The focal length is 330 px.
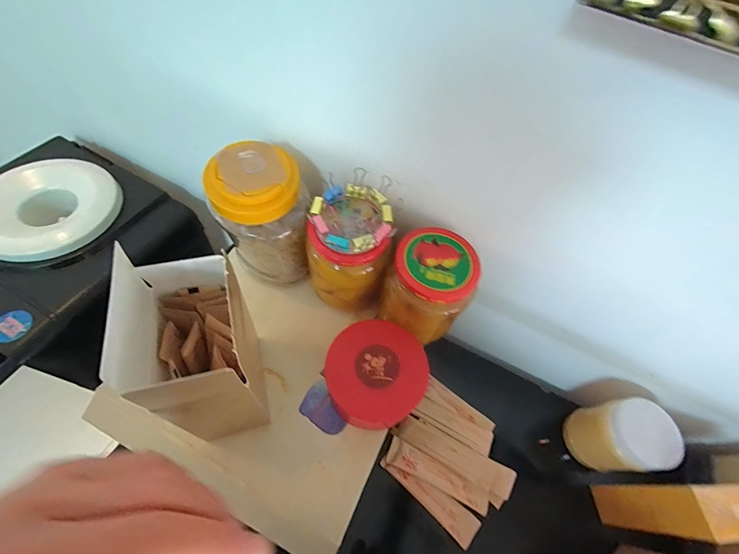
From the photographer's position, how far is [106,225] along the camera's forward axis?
44.8 centimetres

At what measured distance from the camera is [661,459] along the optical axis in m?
0.35

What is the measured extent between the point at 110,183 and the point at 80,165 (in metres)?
0.06

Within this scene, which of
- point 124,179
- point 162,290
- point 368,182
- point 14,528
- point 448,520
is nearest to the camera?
point 14,528

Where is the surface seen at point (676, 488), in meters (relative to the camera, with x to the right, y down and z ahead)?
(0.294, 0.202, 0.316)

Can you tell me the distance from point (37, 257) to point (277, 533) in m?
0.43

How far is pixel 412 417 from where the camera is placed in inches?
16.52

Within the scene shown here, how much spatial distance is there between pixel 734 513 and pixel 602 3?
0.42 m

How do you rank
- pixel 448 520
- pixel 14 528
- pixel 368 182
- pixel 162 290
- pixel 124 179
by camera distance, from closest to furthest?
pixel 14 528 → pixel 162 290 → pixel 368 182 → pixel 448 520 → pixel 124 179

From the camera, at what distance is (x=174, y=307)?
275 millimetres

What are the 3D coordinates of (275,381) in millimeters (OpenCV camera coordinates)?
(-108, 119, 377)

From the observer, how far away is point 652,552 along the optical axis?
346 millimetres

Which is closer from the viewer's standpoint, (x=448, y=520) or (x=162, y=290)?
(x=162, y=290)

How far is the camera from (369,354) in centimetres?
33.7

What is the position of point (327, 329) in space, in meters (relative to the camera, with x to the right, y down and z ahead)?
(-0.053, 0.066, 0.417)

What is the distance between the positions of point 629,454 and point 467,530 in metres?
0.20

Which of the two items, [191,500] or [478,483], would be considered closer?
[191,500]

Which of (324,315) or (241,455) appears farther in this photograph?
(324,315)

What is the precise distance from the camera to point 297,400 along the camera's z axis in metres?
0.37

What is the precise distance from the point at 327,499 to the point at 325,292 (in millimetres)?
209

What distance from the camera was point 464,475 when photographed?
39.1 cm

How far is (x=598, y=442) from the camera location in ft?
1.30

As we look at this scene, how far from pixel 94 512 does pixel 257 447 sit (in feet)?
0.73
